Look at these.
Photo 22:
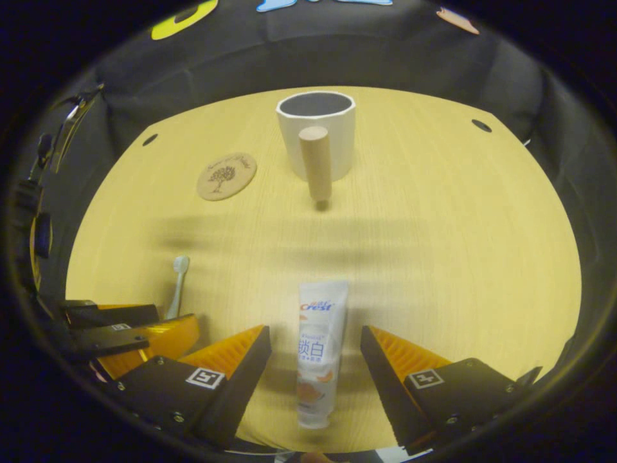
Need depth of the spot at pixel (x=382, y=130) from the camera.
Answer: I'd estimate 10.6 inches.
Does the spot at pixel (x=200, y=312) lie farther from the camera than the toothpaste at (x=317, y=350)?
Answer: yes
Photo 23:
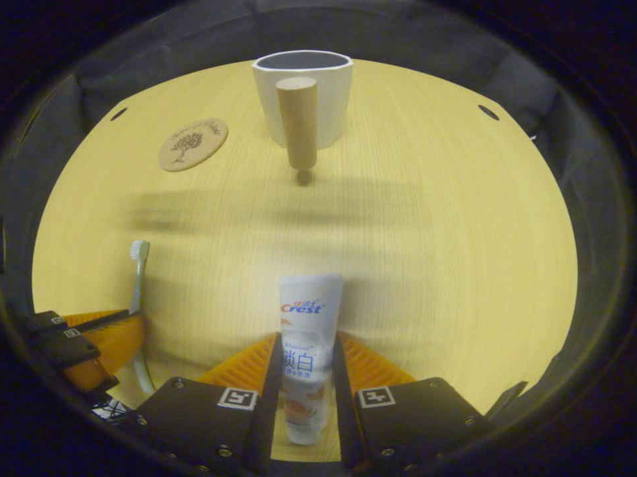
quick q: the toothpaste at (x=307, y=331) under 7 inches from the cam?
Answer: yes
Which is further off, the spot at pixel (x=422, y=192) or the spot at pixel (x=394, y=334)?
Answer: The spot at pixel (x=422, y=192), by depth.
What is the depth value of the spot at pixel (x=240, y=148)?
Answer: Around 7.3 inches.
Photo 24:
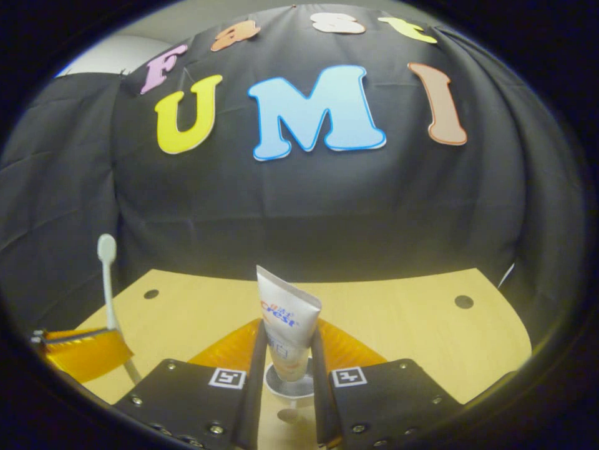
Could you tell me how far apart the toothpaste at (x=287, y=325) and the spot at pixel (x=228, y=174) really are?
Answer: Roughly 21.0 inches in a straight line.
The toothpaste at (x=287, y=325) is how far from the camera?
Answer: Somewhere near 4.3 inches.
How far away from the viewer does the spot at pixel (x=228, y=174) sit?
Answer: Depth: 21.3 inches.
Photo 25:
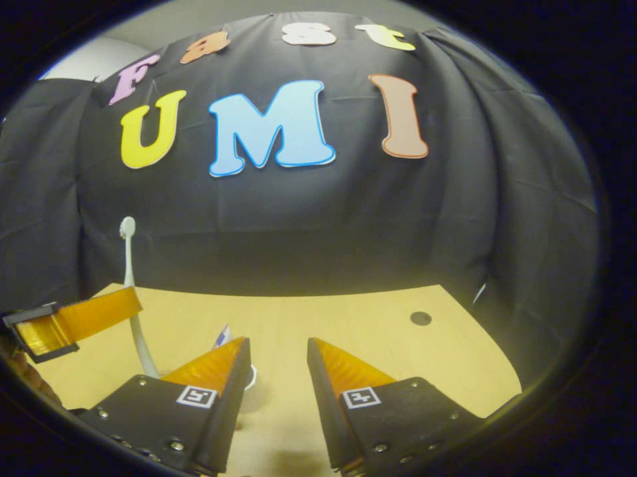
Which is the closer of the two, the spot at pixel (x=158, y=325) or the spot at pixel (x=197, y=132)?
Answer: The spot at pixel (x=158, y=325) is closest.
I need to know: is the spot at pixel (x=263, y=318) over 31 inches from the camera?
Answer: no
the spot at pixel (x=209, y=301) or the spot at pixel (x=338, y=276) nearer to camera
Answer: I'd say the spot at pixel (x=209, y=301).
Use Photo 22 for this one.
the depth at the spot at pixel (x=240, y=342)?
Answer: The spot at pixel (x=240, y=342) sits about 4.4 inches away.
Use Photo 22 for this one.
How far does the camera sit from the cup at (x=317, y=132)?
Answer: I'd say 5.2 inches.
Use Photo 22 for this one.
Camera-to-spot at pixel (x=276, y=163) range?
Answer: Its depth is about 10.2 inches.
